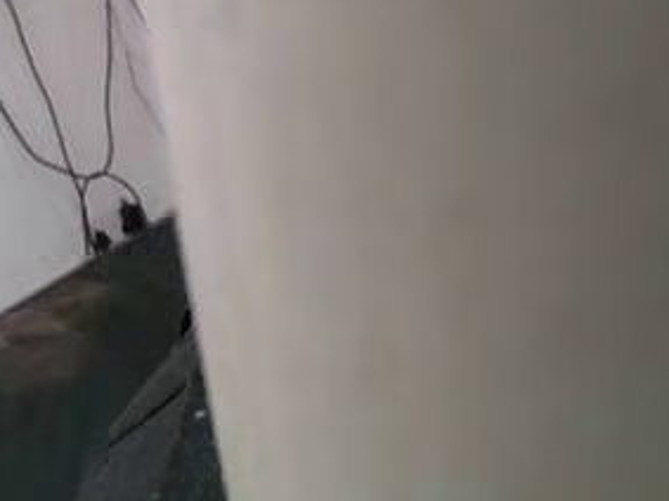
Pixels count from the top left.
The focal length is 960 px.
Out of the surface at column 653, row 140 and the surface at column 133, row 469, closest to the camera is the surface at column 653, row 140.
The estimated depth of the surface at column 627, row 90 from the camera is 4 centimetres.
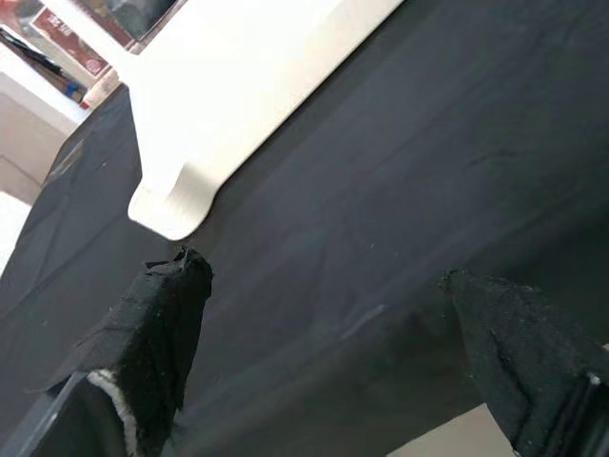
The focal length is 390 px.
Out of the surface at column 461, row 61 and the surface at column 102, row 188, closest to the camera is the surface at column 461, row 61.
The estimated depth of the surface at column 312, row 167 from the camera is 24 centimetres.
